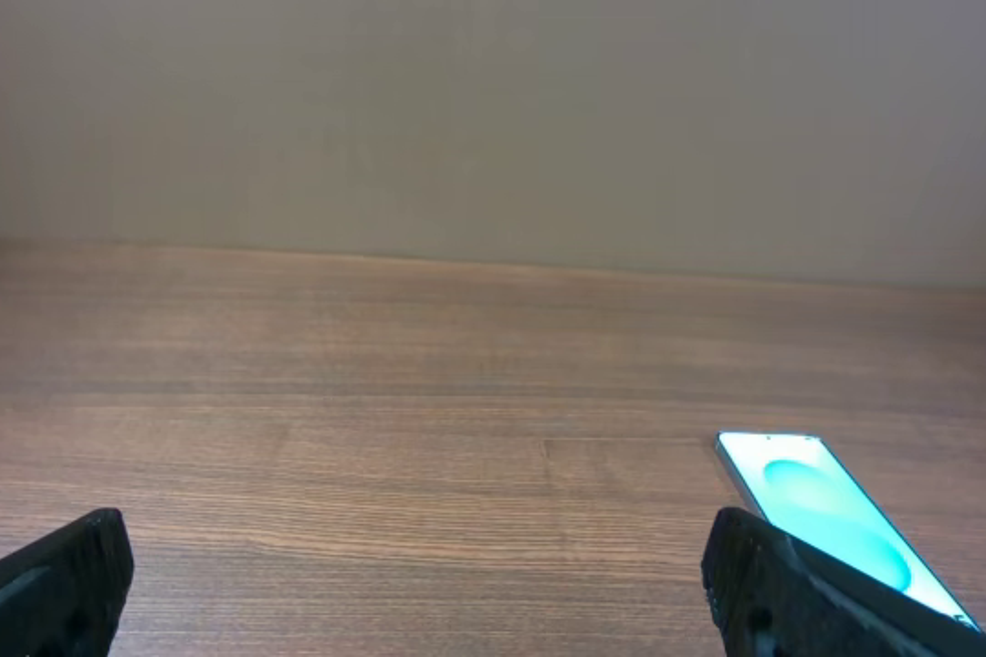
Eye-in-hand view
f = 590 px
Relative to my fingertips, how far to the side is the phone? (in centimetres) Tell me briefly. 22.3 centimeters to the right or so.
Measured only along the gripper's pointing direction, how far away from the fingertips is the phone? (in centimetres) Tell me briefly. Around 20.8 centimeters forward.
